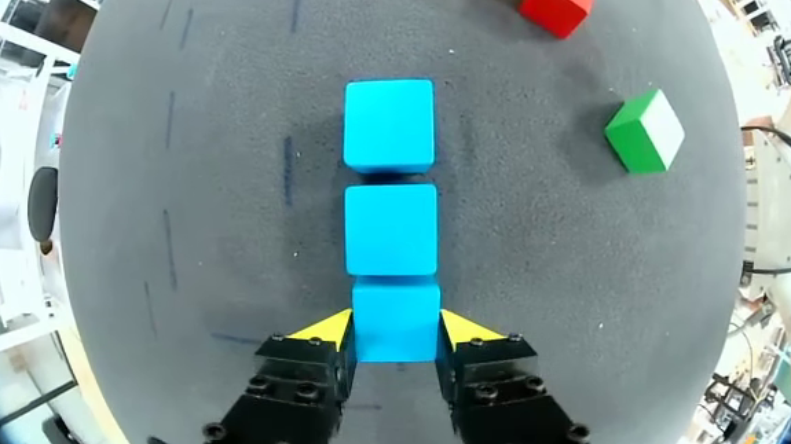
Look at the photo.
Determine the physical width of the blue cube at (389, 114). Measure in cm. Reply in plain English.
The span of the blue cube at (389, 114) from edge to edge is 3.0 cm.
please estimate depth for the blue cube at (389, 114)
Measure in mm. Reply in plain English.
The estimated depth of the blue cube at (389, 114) from the camera is 93 mm.
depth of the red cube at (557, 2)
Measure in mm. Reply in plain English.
In camera coordinates, the red cube at (557, 2) has a depth of 96 mm.
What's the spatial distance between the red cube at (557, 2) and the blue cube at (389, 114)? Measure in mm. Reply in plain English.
The estimated distance from the blue cube at (389, 114) to the red cube at (557, 2) is 103 mm.
